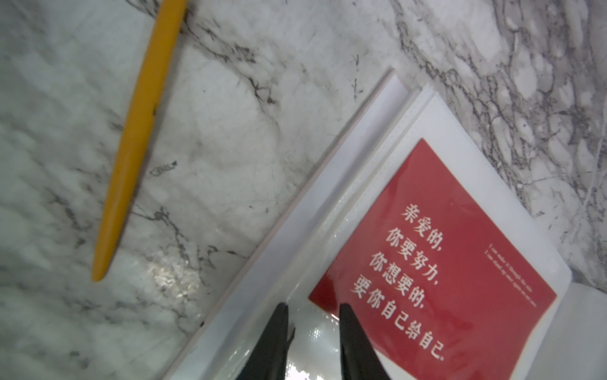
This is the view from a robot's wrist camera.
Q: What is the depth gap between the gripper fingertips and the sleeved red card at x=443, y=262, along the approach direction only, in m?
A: Around 0.023 m to go.
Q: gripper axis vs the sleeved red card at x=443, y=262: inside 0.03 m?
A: No
